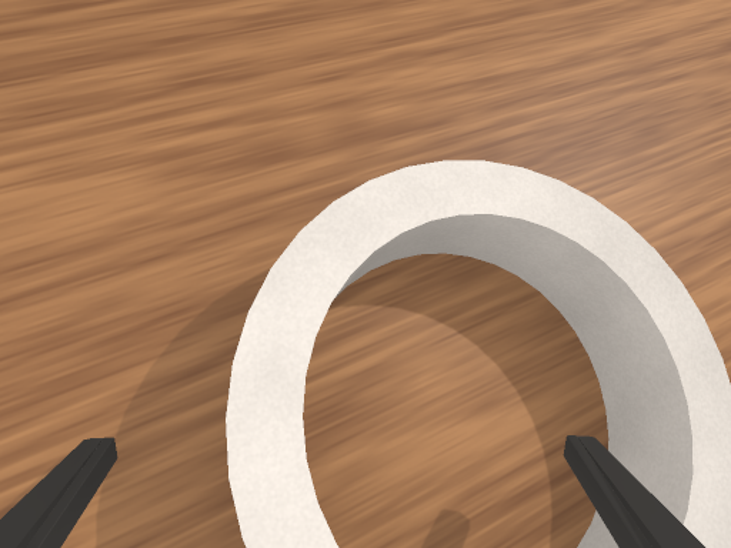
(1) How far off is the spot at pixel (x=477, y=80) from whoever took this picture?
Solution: The distance from the camera to the spot at pixel (x=477, y=80) is 145 mm.
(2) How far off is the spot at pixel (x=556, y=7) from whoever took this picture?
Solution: The distance from the camera to the spot at pixel (x=556, y=7) is 161 mm.
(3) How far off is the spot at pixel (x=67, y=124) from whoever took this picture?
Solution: The distance from the camera to the spot at pixel (x=67, y=124) is 113 mm.
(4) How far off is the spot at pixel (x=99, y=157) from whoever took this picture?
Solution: The distance from the camera to the spot at pixel (x=99, y=157) is 113 mm.
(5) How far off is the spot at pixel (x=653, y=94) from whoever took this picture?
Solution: The distance from the camera to the spot at pixel (x=653, y=94) is 161 mm.
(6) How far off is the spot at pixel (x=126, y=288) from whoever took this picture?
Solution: The distance from the camera to the spot at pixel (x=126, y=288) is 106 mm.
